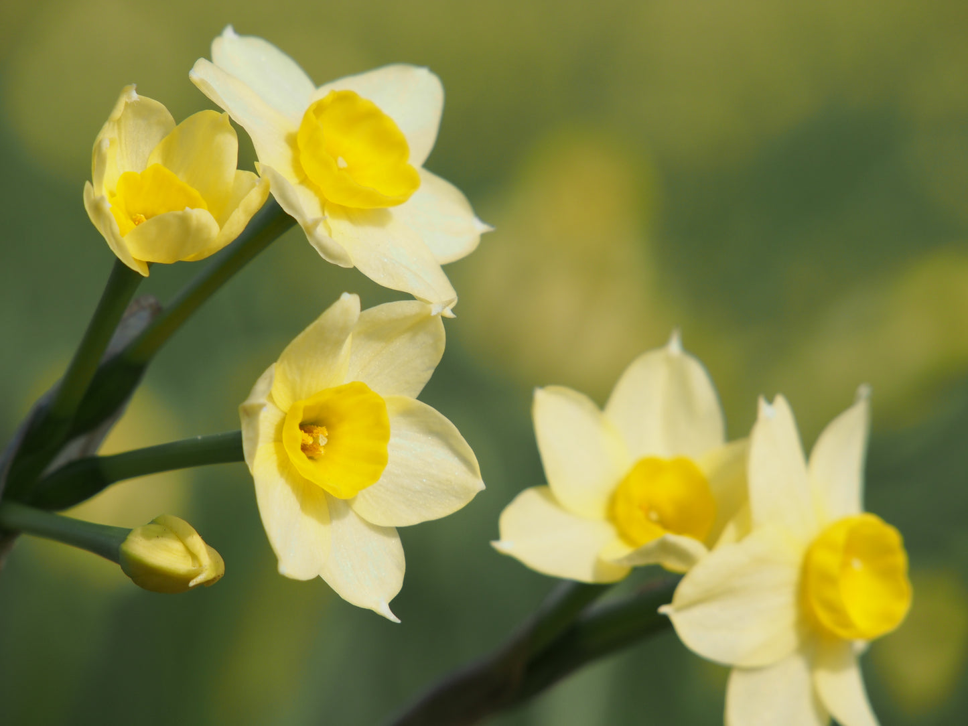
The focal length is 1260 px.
Question: How far away from the viewer does the green stem at (130,467) sit in m?
Answer: 0.140 m.

Question: checking depth order, the pale yellow petal at (779,471) or the spot at (296,526) nearer the camera?
Answer: The spot at (296,526).

Question: Depth to the spot at (204,129), please. Measure in m.
Answer: 0.140 m.

